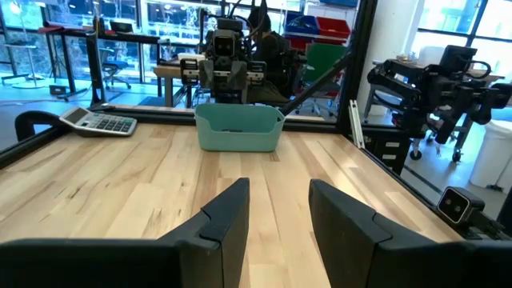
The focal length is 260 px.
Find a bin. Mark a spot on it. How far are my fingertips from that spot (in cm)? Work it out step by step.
Where the fingertips would meet: pixel (282, 192), depth ≈ 11.0 cm
Bin: pixel (491, 173), depth ≈ 268.0 cm
Forward = object depth - fingertip depth = 268.0 - 11.0 = 257.0 cm
Right of the fingertips ≈ 242.7 cm
Down from the fingertips ≈ 25.5 cm
Total distance = sqrt(forward^2 + right^2 + down^2) = sqrt(257.0^2 + 242.7^2 + 25.5^2) = 354.4 cm
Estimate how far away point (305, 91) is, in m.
0.762
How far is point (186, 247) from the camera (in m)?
0.038
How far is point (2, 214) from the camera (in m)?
0.334
